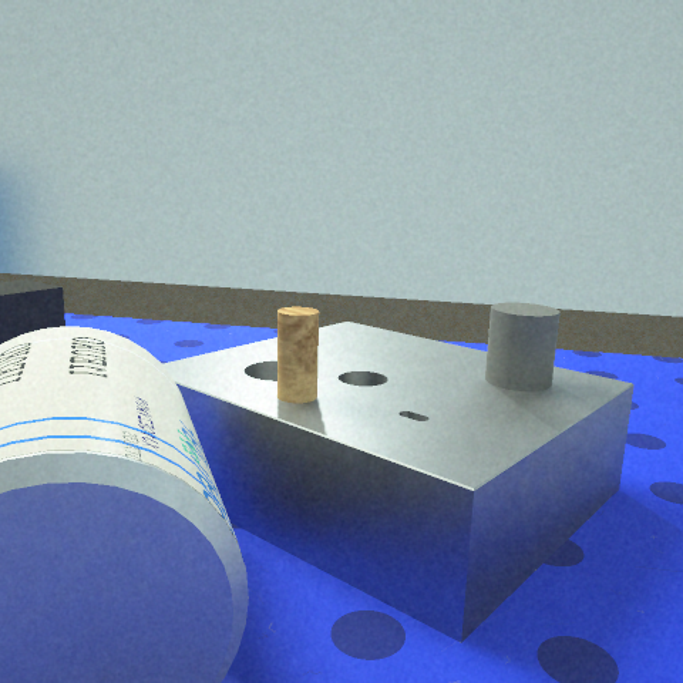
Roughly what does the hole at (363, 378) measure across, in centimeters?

2

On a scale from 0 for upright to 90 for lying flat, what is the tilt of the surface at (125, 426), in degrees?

64

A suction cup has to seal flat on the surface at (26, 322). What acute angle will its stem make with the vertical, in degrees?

90

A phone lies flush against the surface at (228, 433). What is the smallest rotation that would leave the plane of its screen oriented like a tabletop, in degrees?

90

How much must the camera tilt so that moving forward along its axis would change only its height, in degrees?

76

